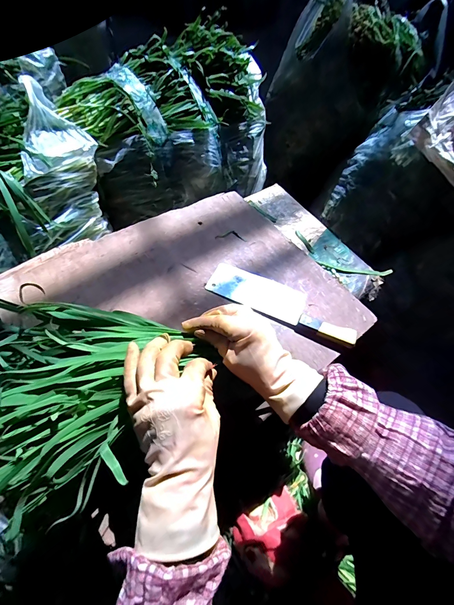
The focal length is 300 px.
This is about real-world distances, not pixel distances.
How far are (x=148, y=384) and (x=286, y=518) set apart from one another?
505 mm

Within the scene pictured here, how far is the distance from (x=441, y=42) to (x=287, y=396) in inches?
46.86

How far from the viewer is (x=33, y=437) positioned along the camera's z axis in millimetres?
324

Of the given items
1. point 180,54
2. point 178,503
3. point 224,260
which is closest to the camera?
point 178,503

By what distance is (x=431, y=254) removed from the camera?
699mm

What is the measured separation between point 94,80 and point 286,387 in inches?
30.72

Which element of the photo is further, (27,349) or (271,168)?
(271,168)

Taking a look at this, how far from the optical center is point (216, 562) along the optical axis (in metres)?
0.226

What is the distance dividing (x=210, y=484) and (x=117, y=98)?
769 mm

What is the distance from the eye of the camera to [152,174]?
0.733 metres

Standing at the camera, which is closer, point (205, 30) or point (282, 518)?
point (282, 518)

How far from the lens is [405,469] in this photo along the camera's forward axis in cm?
28.2

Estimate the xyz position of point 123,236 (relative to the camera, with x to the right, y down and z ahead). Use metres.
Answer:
(-0.207, -0.131, 0.589)

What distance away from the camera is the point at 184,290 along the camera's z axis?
21.26 inches

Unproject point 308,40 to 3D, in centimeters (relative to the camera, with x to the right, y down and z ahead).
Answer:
(24.2, -78.3, 88.3)

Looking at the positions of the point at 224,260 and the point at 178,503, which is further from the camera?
the point at 224,260

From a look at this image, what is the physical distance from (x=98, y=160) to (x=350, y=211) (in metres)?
0.679

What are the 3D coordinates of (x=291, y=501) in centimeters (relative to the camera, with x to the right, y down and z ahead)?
(13.6, 41.6, 61.9)

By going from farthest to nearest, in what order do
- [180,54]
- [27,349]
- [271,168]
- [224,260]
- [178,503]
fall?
[271,168], [180,54], [224,260], [27,349], [178,503]

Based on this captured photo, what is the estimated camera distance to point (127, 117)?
665mm

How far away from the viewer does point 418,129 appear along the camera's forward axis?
59.5 centimetres

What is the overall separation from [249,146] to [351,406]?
2.482 feet

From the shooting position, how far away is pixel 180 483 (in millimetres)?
260
